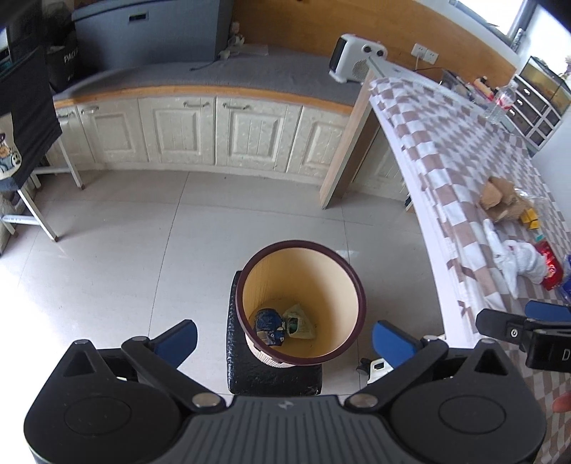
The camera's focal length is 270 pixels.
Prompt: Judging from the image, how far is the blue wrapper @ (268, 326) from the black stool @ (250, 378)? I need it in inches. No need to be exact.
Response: Straight line: 6 in.

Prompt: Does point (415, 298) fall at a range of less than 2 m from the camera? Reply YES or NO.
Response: YES

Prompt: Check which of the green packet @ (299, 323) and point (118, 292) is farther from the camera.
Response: Point (118, 292) is more distant.

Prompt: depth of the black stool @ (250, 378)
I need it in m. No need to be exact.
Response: It's 0.63 m away.

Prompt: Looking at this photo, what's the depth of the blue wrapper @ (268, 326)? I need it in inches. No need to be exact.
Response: Depth: 26 in.

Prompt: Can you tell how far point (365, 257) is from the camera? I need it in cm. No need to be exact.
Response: Roughly 118 cm from the viewpoint.

